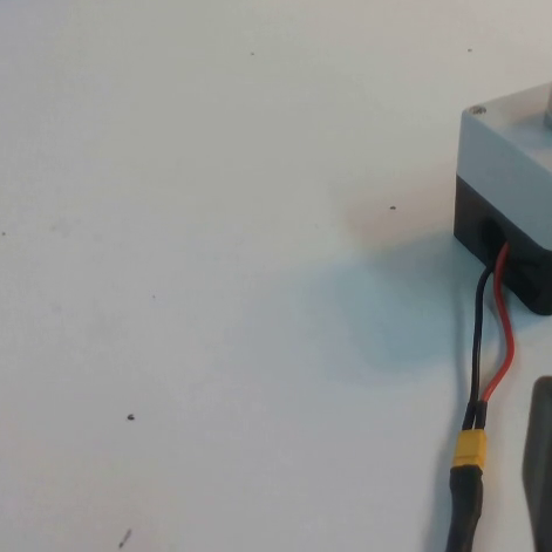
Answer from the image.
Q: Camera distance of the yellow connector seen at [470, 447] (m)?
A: about 0.25m
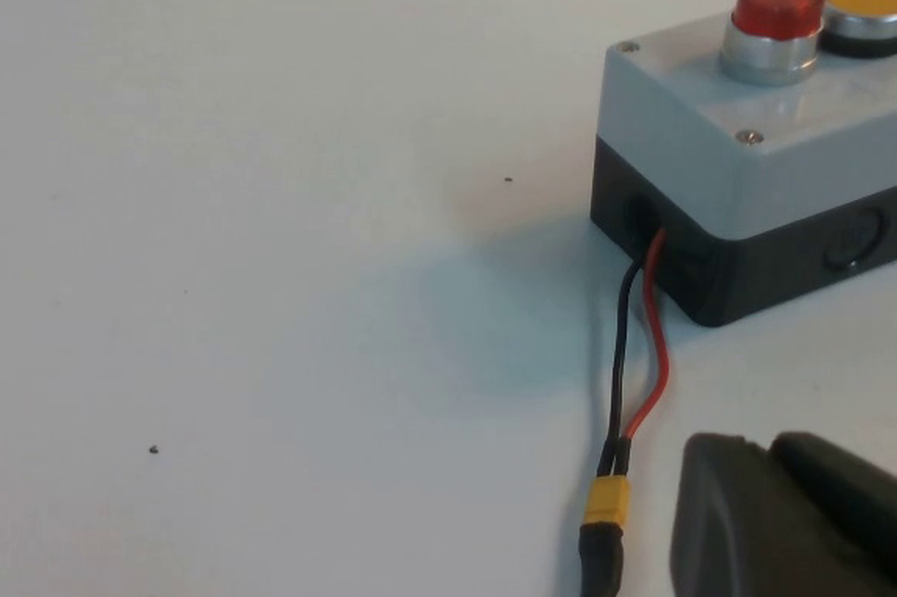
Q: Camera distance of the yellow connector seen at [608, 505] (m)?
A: about 0.24m
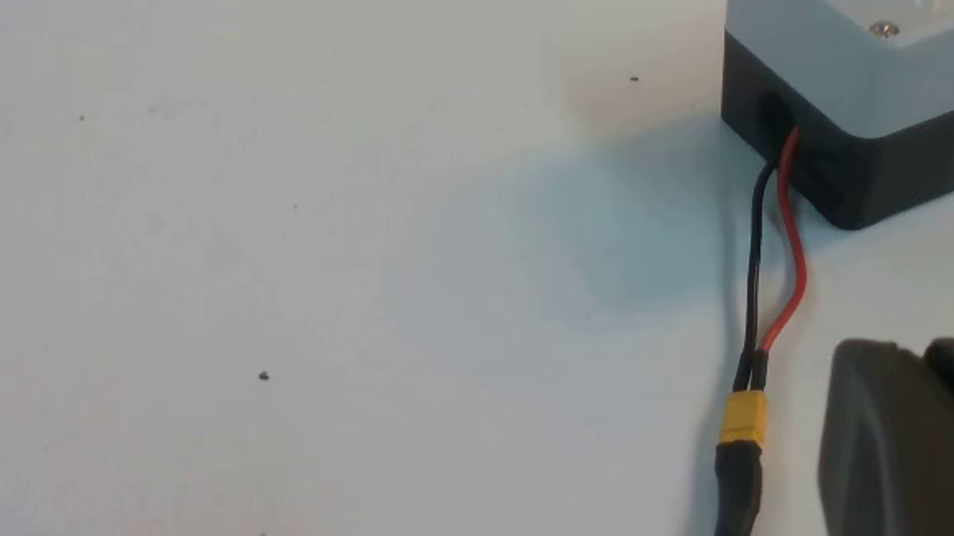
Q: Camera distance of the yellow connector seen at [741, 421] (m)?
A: about 0.24m
